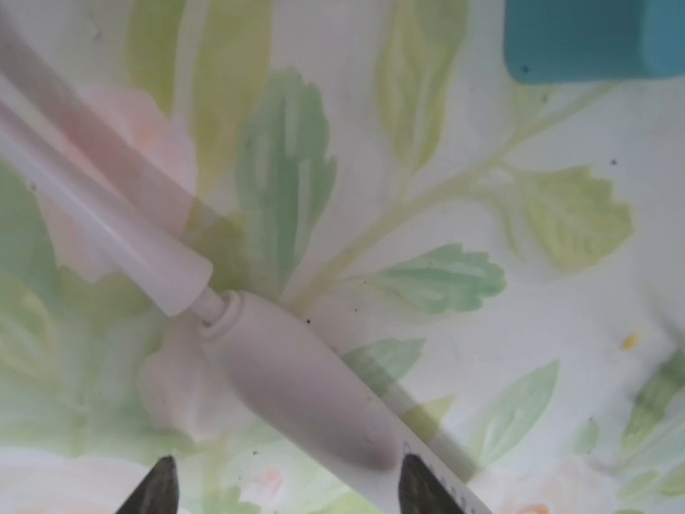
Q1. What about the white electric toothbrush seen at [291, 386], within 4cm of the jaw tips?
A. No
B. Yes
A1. B

